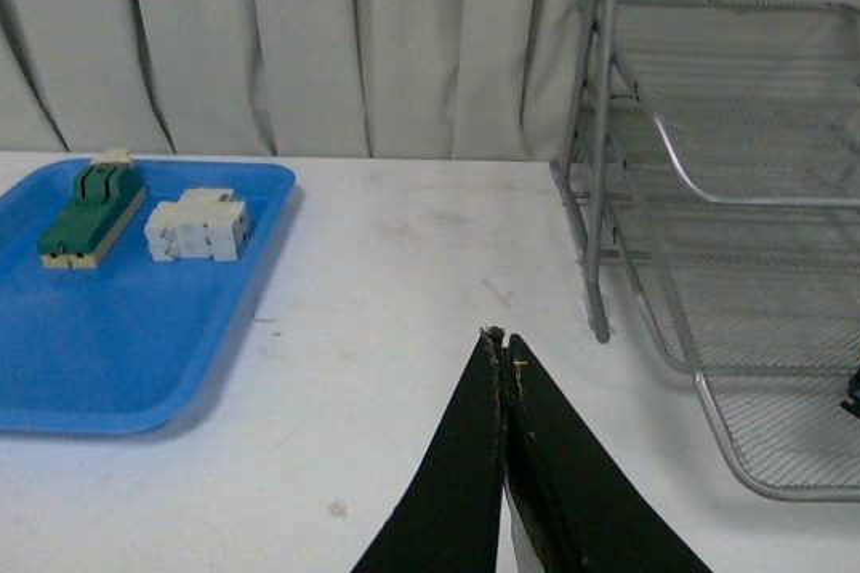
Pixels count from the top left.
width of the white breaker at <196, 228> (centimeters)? ~8.4 centimeters
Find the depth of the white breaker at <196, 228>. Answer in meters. ~0.543 meters
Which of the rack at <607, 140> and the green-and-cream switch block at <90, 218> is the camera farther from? the green-and-cream switch block
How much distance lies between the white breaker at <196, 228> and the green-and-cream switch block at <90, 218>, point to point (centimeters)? ~10.0 centimeters
